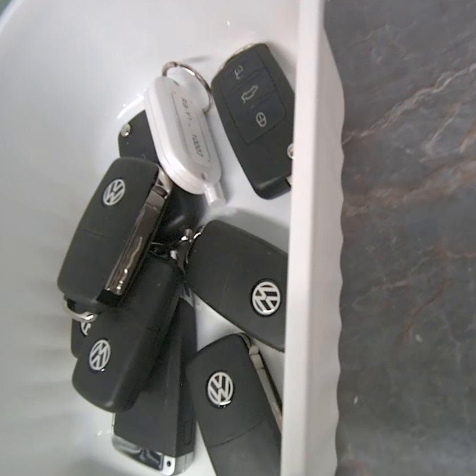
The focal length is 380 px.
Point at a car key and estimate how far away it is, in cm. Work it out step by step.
Pixel: (236, 268)
Opposite edges: (225, 317), (267, 242)
Size in the image = √((267 − 225)² + (317 − 242)²) = 86 px
Real size ≈ 3.3 cm
Depth = focal length × real size ÷ size in the image = 380 × 3.3 ÷ 86 = 14.6 cm
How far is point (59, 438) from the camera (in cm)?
18.6
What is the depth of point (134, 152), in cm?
18.4
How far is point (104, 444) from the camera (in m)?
0.191
